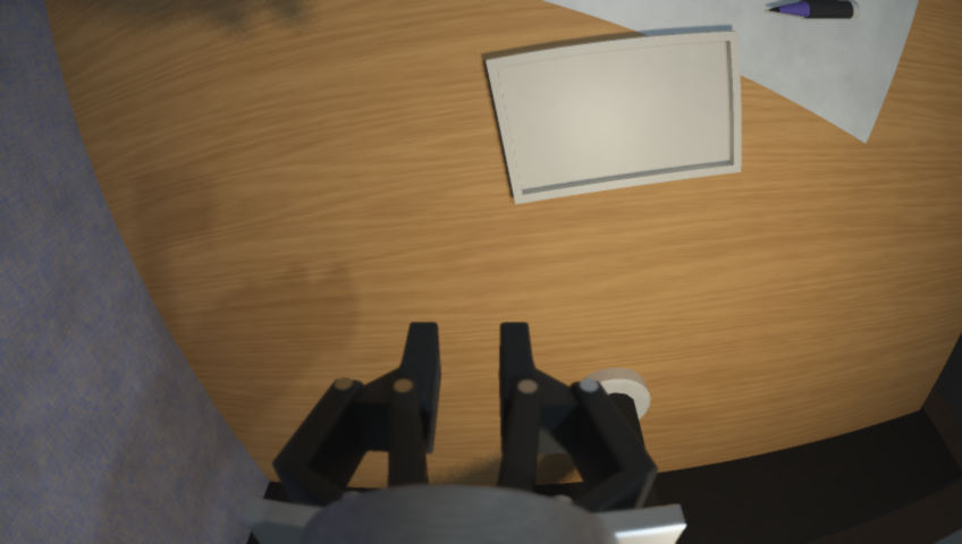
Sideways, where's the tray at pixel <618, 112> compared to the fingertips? 10.8 centimeters right
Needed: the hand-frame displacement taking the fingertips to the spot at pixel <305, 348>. 19.3 centimeters left, 22.8 centimeters down and 27.5 centimeters forward
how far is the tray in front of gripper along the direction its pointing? 24.8 centimeters
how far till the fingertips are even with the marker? 22.3 centimeters
